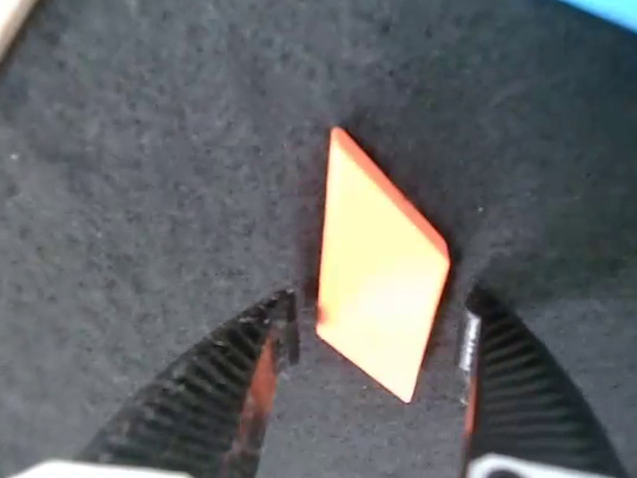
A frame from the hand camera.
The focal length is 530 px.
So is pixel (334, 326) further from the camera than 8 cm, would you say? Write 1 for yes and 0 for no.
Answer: 1
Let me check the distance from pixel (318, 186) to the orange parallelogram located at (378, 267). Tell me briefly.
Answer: 2.2 cm or so.
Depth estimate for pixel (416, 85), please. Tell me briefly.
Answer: About 9.4 cm.
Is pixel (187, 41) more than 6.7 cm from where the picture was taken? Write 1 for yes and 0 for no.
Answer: 1
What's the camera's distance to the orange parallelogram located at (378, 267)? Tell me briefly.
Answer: Approximately 11.5 cm.
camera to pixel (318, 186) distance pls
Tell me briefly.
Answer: Its depth is about 10.9 cm.
